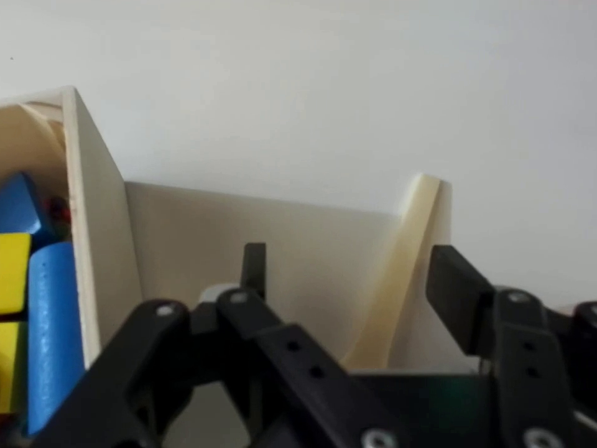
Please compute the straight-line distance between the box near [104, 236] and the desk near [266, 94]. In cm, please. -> 12.7 cm
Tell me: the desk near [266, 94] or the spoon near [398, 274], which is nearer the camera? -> the spoon
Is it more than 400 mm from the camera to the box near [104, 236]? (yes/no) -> no
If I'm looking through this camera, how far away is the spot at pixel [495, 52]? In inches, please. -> 10.3 in
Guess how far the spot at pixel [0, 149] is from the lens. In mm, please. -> 164 mm
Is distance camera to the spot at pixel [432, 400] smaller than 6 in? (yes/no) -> yes
